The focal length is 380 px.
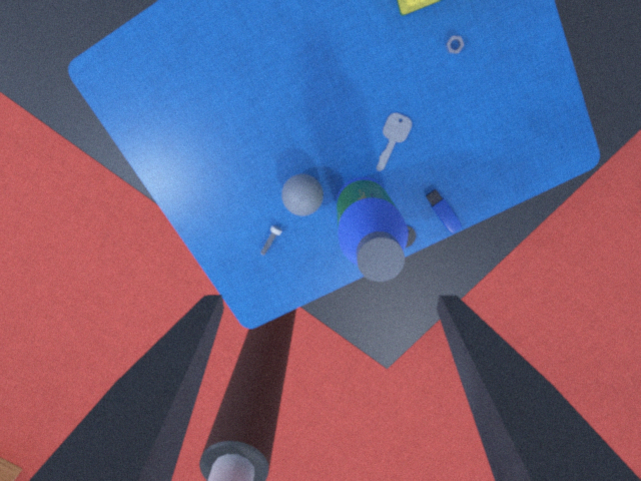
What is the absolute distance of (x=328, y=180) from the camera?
37.7cm

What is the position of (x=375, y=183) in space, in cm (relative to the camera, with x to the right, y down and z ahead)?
(5.0, -5.2, 34.9)

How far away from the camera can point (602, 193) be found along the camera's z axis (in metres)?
1.018

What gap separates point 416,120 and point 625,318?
119.4cm

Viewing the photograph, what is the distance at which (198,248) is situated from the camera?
0.404 meters

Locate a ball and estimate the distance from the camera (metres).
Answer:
(302, 194), 0.342 metres

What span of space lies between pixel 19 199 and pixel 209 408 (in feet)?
2.844

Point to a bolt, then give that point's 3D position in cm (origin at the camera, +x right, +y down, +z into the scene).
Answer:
[269, 241], at (-5.2, 0.1, 39.0)

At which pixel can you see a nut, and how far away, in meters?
[459, 44], 0.331 meters

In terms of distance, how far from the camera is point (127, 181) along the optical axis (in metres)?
0.383

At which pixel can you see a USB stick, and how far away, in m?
[444, 211], 0.374 m

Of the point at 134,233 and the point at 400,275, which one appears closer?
the point at 400,275

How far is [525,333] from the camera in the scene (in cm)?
116.6

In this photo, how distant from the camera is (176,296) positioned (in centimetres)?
115.6

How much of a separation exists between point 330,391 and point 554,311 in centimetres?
74.3

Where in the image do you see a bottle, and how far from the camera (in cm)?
[371, 228], 25.3 cm

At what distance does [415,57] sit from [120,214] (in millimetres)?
989

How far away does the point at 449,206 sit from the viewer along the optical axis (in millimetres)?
373

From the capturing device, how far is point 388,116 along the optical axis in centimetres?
35.5

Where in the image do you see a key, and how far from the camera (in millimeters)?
(394, 135), 358 millimeters

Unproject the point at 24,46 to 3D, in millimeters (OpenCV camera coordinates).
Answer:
(-269, -176, 344)

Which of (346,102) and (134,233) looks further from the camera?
(134,233)
